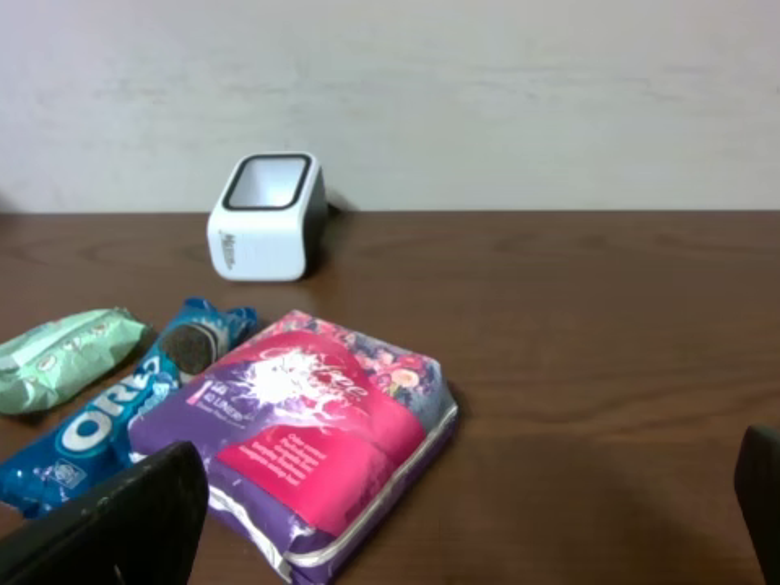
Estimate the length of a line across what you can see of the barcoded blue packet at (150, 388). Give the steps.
True size: about 18.1 cm
Edge pixels: (14, 506), (245, 307)
Apparent size = sqrt((245 - 14)^2 + (506 - 307)^2) = 305 px
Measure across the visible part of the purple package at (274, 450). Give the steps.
True size: about 11.9 cm
Edge pixels: (220, 517), (368, 336)
Apparent size = sqrt((368 - 220)^2 + (517 - 336)^2) = 234 px
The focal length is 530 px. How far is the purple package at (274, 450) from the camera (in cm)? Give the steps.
Distance from the camera = focal length * true size / apparent size = 530 * 11.9 / 234 = 27.0 cm
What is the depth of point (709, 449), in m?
0.303
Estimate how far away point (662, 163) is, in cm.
56.7
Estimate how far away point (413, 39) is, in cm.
51.8
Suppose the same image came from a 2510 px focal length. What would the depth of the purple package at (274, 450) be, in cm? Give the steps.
Distance from the camera = focal length * true size / apparent size = 2510 * 11.9 / 234 = 127.6 cm
